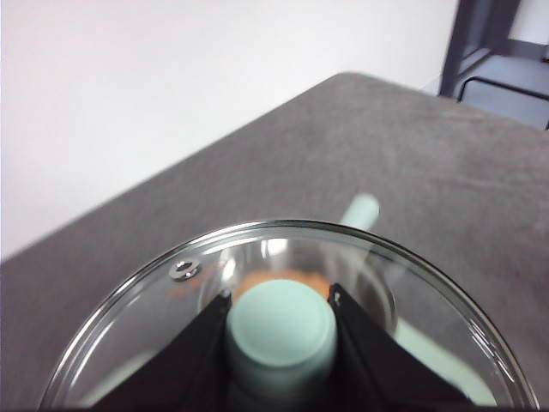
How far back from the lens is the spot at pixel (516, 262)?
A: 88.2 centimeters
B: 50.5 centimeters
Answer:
B
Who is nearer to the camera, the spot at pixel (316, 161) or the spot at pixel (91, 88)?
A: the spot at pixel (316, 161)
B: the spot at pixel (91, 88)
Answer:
B
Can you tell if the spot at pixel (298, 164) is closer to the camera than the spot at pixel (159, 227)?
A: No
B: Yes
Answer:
A
